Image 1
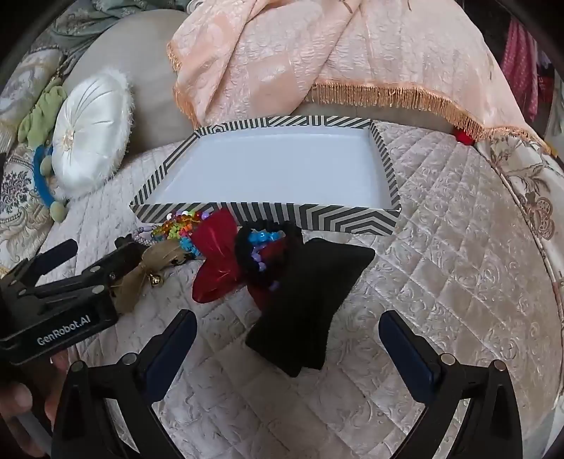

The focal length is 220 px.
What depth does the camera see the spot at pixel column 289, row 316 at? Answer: 13.6 cm
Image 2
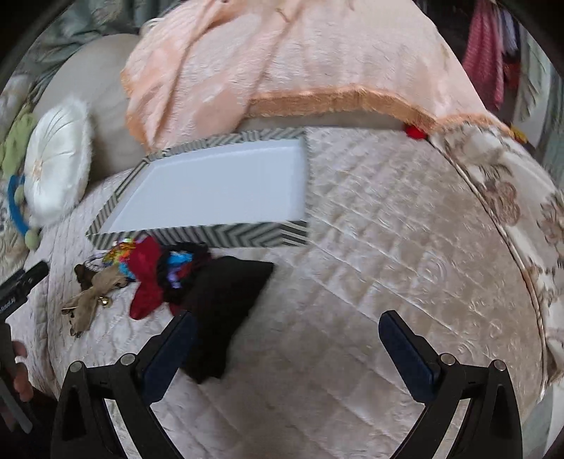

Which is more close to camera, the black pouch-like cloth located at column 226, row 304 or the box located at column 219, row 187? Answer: The black pouch-like cloth
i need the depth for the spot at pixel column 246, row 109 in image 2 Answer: 37.6 cm
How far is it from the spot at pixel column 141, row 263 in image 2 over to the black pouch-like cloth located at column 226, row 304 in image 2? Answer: 11.2 cm
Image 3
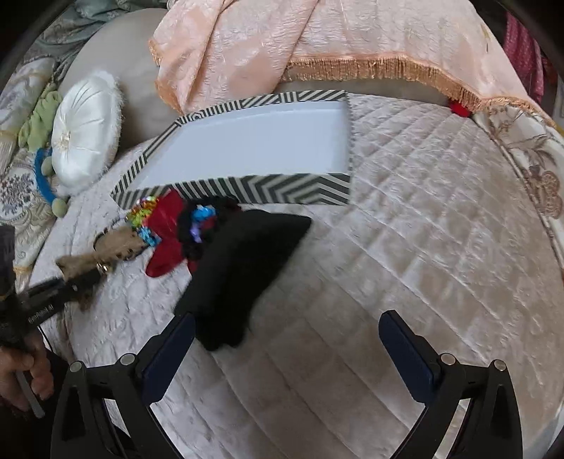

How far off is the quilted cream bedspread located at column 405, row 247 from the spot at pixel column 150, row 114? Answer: 68.8 cm
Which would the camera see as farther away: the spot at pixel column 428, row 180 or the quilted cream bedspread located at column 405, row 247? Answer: The spot at pixel column 428, row 180
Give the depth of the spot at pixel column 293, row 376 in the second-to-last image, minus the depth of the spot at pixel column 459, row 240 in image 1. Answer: -4.5 cm
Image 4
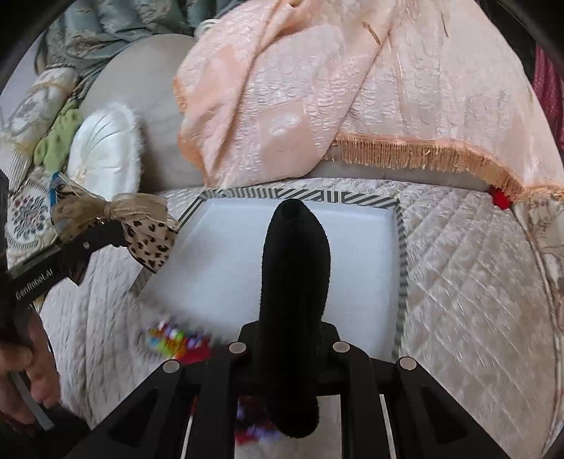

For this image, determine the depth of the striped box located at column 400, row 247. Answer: 22.7 cm
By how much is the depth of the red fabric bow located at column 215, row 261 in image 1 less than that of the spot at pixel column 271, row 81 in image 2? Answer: 14.5 cm
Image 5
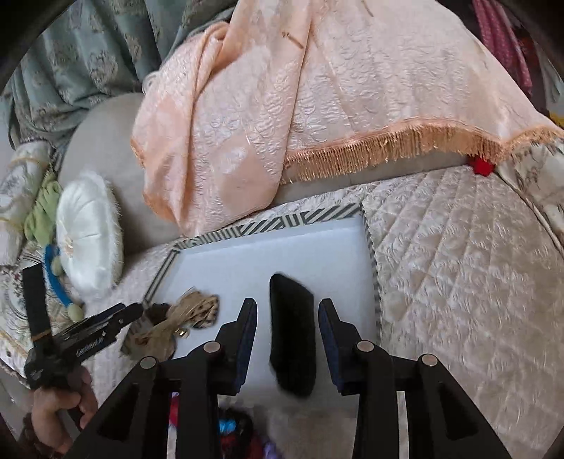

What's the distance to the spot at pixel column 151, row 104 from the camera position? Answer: 32.8 cm
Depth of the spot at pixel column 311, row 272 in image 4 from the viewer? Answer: 9.1 cm
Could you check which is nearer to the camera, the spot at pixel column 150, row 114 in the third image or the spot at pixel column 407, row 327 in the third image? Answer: The spot at pixel column 407, row 327 in the third image
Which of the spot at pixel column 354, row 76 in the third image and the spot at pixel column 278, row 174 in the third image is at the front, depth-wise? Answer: The spot at pixel column 278, row 174 in the third image
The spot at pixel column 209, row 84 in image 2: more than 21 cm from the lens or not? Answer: Yes
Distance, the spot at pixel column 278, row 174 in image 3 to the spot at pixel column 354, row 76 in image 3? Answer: 33.7 cm
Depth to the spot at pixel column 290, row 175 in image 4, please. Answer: 38.4 cm
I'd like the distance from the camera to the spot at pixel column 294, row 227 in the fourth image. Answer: 9.7 cm
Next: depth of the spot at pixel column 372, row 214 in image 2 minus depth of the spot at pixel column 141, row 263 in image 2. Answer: 5.1 cm
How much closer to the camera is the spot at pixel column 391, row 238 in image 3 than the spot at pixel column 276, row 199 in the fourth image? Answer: 17.7 cm
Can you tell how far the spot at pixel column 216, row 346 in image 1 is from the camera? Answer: 15.7 cm
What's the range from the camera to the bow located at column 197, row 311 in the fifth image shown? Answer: 25.1 cm
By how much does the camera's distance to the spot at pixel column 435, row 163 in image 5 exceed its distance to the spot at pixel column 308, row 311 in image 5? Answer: 11.8 cm
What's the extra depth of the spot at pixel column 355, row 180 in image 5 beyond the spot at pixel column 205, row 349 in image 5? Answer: 27.3 cm
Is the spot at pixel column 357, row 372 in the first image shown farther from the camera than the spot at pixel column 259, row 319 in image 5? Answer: No
